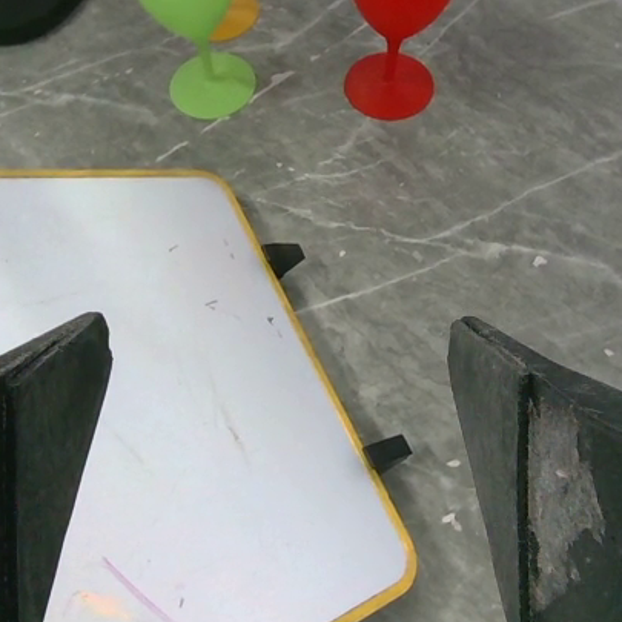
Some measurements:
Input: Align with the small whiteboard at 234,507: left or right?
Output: left
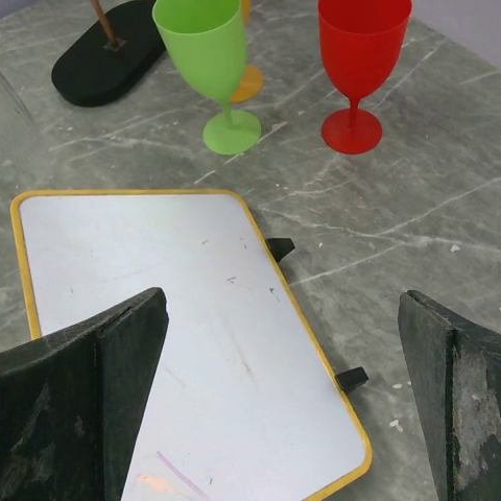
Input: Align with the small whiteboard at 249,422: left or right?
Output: left
